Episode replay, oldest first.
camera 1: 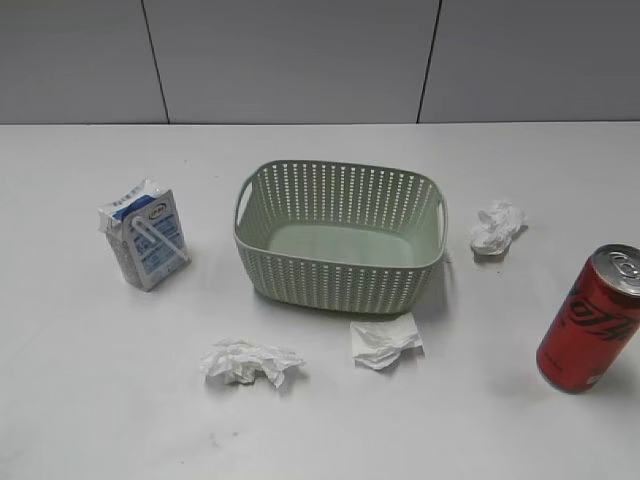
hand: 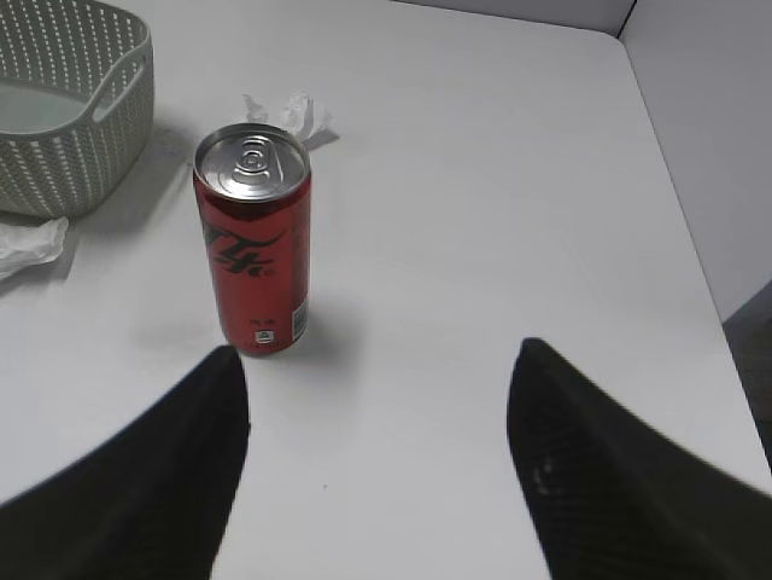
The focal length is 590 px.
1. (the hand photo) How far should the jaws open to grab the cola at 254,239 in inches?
2 inches.
